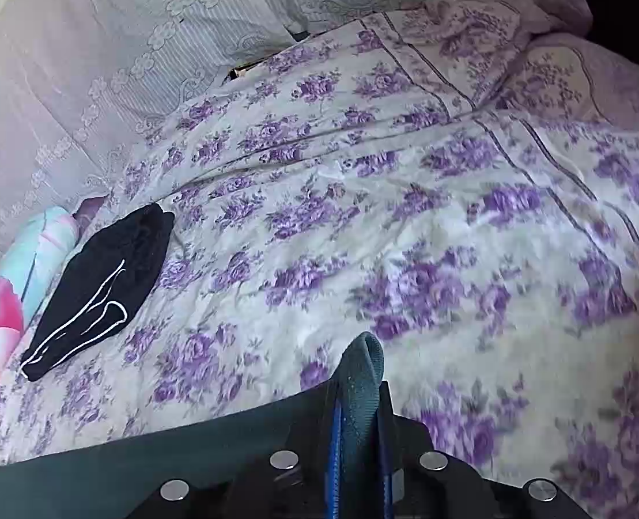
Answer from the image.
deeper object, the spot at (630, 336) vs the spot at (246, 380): The spot at (246, 380).
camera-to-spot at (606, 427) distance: 9.3 cm.
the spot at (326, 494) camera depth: 6.3 cm.
